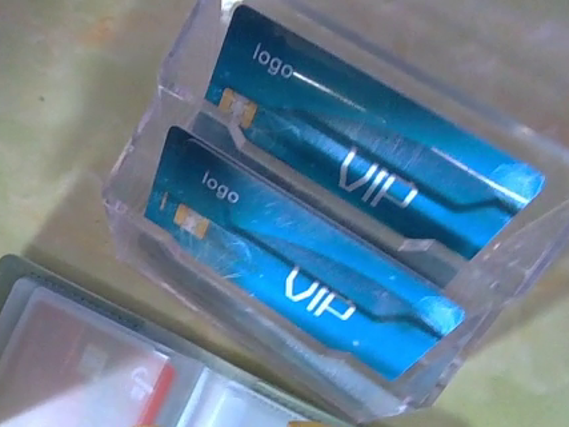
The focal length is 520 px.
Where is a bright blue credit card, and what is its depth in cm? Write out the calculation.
Pixel: (427, 178)
Endpoints: (218, 60), (506, 223)
Span in the image = √((506 − 218)² + (223 − 60)²) = 331 px
Physical span ≈ 8.4 cm
Depth = focal length × physical span / span in the image = 520 × 8.4 / 331 = 13.2 cm
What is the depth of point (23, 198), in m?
0.195
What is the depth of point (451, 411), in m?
0.170
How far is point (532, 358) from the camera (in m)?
0.168
